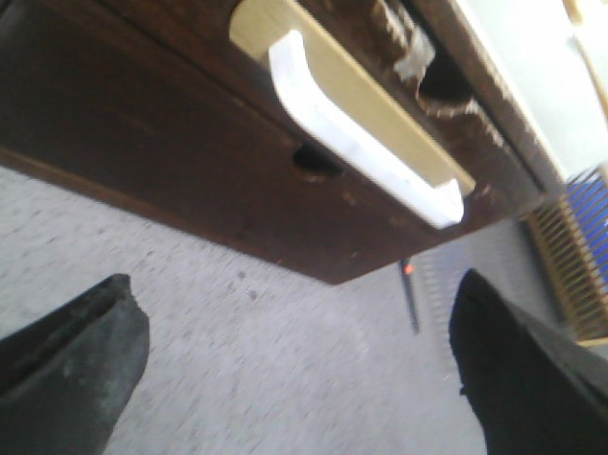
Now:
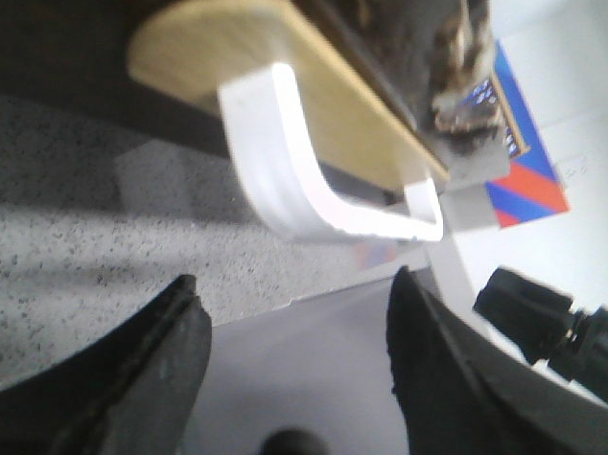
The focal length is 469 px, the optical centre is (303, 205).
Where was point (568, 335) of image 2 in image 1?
out of view
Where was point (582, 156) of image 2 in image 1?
out of view
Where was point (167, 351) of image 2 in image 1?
on the gripper
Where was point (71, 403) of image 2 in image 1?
on the gripper
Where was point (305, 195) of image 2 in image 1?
moved
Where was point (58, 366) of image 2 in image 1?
on the gripper
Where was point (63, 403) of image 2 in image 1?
on the gripper
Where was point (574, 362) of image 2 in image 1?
out of view
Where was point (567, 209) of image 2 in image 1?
out of view
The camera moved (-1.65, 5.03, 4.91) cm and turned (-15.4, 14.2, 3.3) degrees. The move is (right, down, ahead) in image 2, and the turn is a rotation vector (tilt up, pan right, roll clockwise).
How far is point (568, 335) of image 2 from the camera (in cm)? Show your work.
Same point in image 1: out of view, so can't triangulate
Estimated depth ≈ 38.9 cm
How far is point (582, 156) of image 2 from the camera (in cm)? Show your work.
Same point in image 1: out of view, so can't triangulate
Estimated depth ≈ 153.1 cm
